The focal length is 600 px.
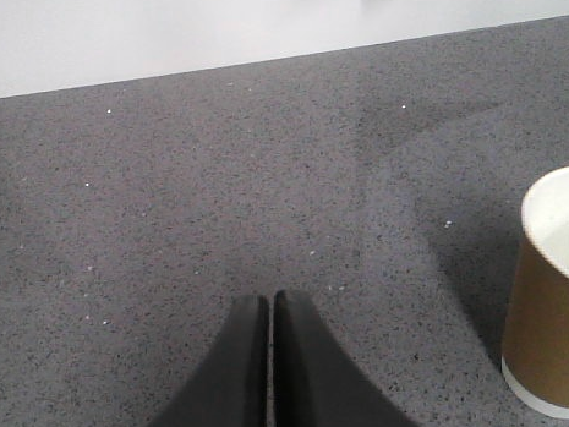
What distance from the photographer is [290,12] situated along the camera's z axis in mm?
619

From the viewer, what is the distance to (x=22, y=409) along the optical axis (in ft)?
1.244

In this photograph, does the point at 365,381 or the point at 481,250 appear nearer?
the point at 365,381

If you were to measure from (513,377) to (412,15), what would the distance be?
41.8 cm

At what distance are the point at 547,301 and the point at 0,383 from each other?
330 mm

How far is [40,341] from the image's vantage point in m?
0.413

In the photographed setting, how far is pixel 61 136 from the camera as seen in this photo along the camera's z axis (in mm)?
576

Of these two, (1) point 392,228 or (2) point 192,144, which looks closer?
(1) point 392,228

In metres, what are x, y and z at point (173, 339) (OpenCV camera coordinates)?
(-0.075, 0.085, 0.409)

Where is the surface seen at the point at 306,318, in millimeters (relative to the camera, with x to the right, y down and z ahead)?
(4, 18, 105)

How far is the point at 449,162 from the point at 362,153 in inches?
2.91

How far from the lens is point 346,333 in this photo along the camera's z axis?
0.407m

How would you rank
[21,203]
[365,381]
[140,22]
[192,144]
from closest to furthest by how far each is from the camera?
[365,381]
[21,203]
[192,144]
[140,22]

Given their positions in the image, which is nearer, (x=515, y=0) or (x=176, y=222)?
(x=176, y=222)

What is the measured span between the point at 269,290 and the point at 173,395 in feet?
0.324

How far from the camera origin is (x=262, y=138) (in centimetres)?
55.8

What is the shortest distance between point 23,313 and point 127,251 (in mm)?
85

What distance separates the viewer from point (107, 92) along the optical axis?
0.626 m

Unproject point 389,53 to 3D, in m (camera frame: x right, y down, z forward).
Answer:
(0.114, -0.174, 0.649)

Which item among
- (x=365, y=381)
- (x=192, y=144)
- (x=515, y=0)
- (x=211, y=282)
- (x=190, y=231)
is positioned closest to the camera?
(x=365, y=381)

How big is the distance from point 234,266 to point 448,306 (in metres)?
0.154

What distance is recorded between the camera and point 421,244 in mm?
457

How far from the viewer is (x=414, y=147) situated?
0.538m
